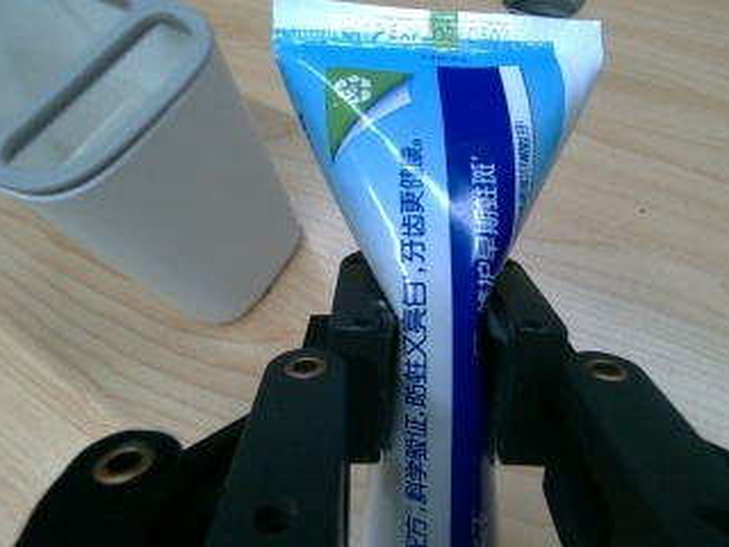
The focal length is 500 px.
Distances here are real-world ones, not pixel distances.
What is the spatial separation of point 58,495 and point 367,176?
56 millimetres

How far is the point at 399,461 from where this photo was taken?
0.272ft

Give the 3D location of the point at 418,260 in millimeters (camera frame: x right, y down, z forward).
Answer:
(8, -2, 77)

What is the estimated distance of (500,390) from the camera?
7.7cm

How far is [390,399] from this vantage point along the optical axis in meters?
0.081

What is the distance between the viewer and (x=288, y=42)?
8.0 cm

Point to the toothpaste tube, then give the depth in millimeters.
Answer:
[452,215], 76 millimeters

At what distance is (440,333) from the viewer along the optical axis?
78mm

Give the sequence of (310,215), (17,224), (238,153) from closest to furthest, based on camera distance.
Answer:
(238,153), (310,215), (17,224)

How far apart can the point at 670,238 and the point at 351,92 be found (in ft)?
0.637

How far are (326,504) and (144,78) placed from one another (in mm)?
155

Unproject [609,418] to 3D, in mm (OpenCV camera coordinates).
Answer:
(30, 18, 59)

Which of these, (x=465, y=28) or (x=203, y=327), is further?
(x=203, y=327)

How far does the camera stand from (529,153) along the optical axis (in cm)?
7.5

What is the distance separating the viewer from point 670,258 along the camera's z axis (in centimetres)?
20.9

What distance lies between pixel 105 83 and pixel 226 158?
0.041m

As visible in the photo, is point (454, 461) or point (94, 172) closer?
point (454, 461)

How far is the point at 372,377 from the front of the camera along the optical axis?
76mm
